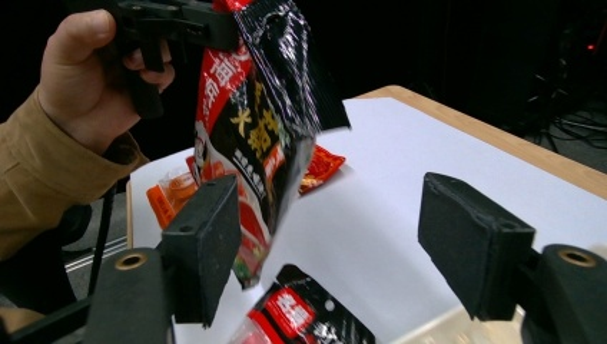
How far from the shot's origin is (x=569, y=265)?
0.060 meters

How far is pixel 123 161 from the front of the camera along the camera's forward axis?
0.345m

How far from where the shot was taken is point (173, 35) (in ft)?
0.708

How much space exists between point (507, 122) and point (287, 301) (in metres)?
1.629

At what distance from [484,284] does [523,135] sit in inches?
71.07

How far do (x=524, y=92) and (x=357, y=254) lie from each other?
59.40 inches

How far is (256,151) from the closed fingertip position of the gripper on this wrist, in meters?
0.100

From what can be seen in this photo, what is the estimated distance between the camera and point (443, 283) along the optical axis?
0.297 meters

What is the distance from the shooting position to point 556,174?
408 millimetres

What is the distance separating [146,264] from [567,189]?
0.465m

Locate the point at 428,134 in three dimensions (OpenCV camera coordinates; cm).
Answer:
(20.3, -6.1, 50.2)

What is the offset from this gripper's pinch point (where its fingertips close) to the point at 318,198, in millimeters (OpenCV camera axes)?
(12, 29, 302)

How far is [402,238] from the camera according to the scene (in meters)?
0.345

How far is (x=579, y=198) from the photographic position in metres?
0.357

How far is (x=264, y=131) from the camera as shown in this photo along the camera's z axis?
19.3cm

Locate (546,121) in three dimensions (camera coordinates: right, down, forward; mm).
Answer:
(1222, -255, 1552)

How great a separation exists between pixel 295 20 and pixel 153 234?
33.5cm

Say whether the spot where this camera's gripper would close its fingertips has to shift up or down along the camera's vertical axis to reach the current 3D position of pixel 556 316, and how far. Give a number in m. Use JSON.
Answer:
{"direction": "down", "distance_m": 0.019}

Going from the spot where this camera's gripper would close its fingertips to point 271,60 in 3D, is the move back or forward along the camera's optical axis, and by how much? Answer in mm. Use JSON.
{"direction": "forward", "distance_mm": 64}

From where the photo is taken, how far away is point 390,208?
384 millimetres

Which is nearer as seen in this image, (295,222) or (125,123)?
(125,123)

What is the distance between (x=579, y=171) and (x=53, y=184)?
0.618m

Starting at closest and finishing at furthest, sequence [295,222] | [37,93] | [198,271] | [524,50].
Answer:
[198,271], [37,93], [295,222], [524,50]

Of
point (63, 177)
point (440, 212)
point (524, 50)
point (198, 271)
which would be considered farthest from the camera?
point (524, 50)

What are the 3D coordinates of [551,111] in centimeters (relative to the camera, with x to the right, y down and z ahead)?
(126.8, -31.0, 157.2)

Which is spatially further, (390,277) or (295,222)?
(295,222)

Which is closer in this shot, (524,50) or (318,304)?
(318,304)
